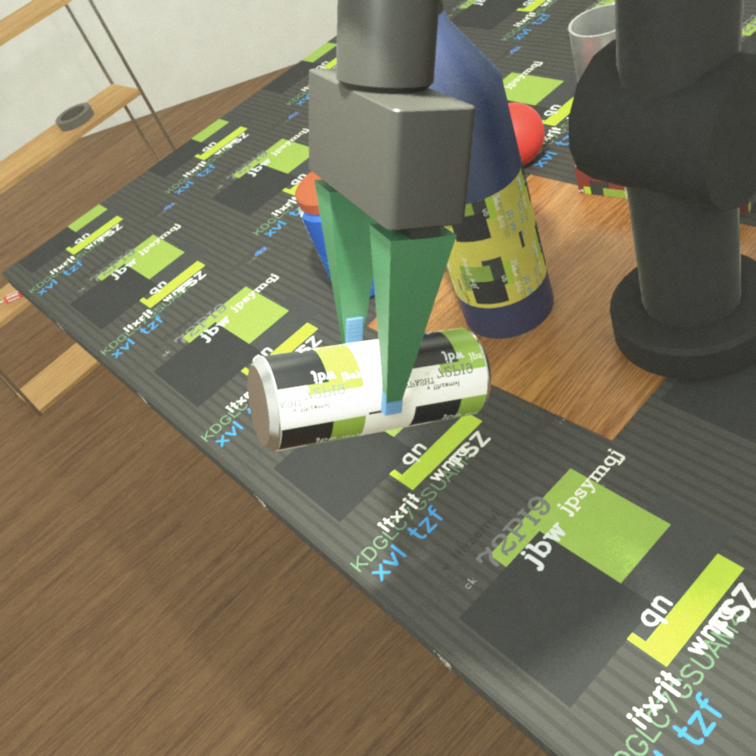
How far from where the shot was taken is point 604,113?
22.25 inches

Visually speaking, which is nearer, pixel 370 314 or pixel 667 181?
pixel 667 181

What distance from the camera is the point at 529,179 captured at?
94.2 cm

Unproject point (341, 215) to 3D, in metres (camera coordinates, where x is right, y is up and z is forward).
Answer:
(-0.020, 0.089, 0.452)

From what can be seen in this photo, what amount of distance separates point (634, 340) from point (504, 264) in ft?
0.418

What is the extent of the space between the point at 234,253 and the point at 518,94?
426mm

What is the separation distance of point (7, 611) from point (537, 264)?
173.4 centimetres

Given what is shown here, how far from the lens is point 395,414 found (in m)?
0.461

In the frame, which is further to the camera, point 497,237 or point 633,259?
point 633,259

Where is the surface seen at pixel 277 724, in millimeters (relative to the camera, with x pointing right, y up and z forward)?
(-190, -651, 1550)

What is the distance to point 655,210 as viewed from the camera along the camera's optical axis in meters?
0.597

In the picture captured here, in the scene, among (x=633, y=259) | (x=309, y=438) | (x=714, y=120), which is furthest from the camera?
(x=633, y=259)

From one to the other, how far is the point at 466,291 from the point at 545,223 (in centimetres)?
18.1

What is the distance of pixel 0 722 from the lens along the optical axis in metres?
1.757

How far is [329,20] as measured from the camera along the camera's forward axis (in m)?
3.582

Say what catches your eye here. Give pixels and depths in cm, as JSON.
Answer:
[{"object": "can", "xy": [353, 389], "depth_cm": 44.6}]

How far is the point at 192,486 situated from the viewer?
206.2 cm

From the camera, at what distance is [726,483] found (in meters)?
0.600
